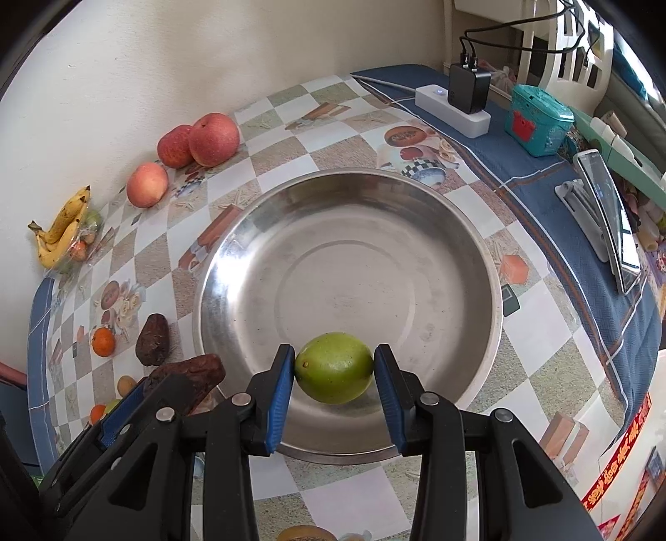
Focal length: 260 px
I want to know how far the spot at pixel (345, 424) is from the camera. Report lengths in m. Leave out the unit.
0.161
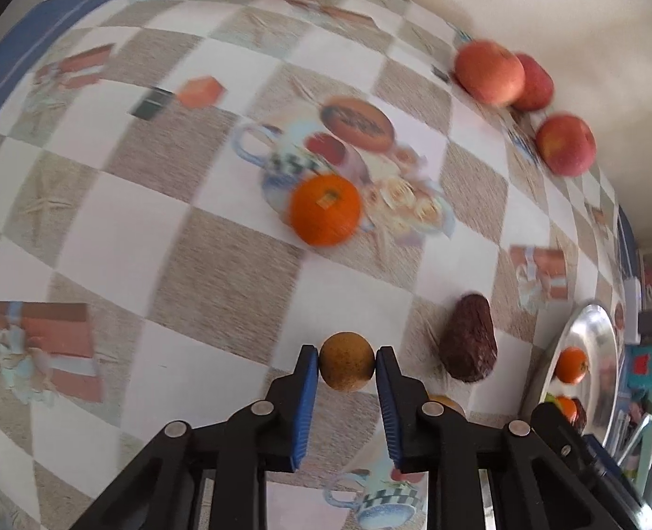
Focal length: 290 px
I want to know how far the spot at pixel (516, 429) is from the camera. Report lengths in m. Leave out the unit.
0.056
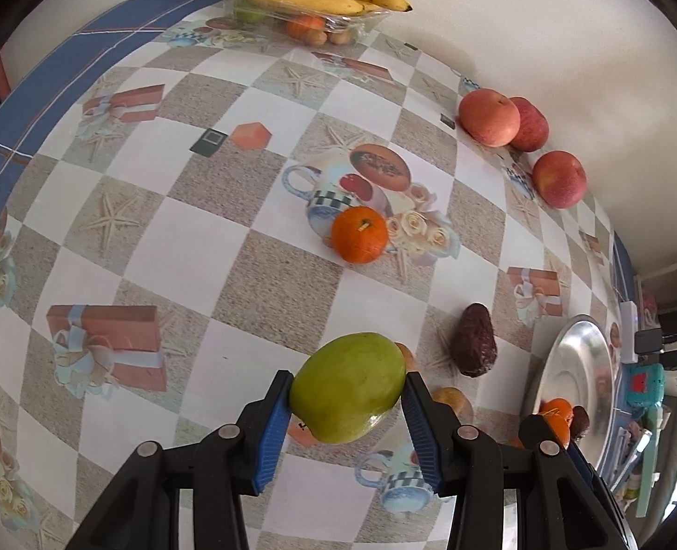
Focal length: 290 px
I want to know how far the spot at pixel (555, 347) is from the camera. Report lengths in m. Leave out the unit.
0.192
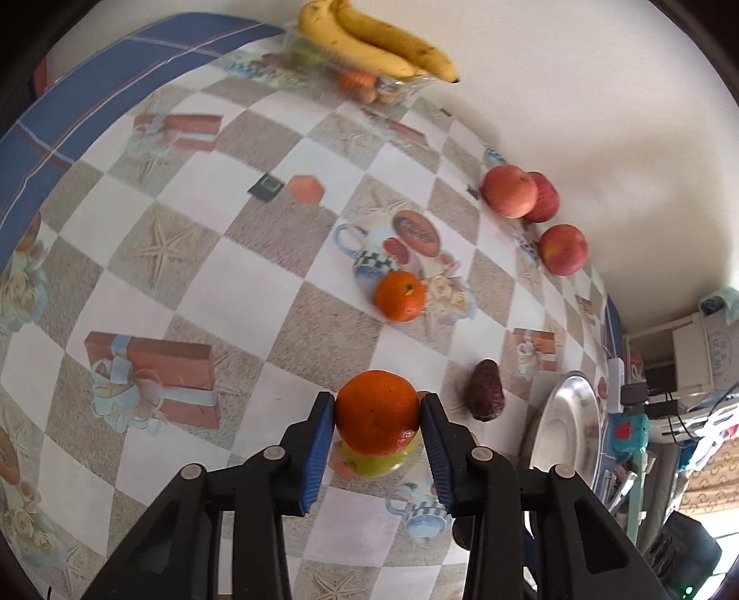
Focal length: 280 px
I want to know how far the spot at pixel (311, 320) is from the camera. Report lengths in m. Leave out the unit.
0.185
